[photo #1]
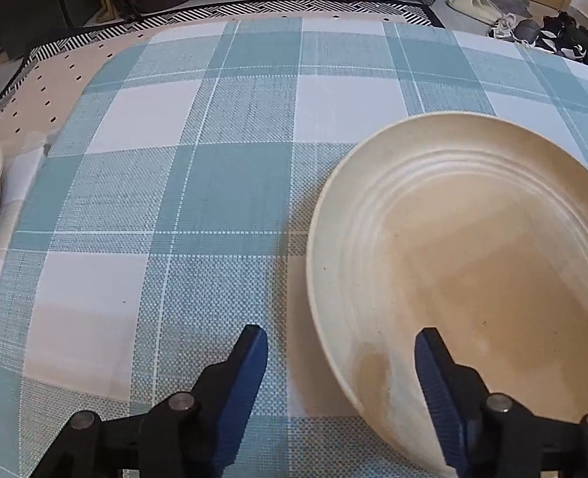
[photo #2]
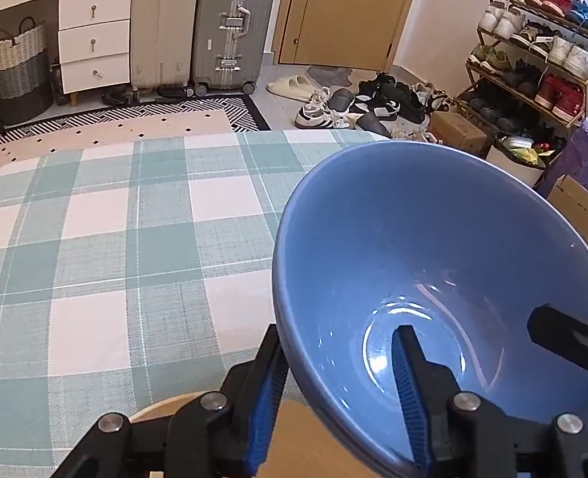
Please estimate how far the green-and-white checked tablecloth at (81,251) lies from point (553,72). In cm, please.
215.9 centimeters
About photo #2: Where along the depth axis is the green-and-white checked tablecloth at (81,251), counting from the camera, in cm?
37.2 centimeters
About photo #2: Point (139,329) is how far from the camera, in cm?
32.0 centimeters
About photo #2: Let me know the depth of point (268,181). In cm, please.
51.8 centimeters
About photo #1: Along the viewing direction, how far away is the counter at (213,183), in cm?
23.6 centimeters
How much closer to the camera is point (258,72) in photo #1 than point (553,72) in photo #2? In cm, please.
107.7 centimeters
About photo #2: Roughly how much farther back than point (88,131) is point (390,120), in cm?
57.8 centimeters
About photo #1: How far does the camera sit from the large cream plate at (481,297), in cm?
18.4 centimeters
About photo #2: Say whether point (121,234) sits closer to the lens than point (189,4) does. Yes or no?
Yes
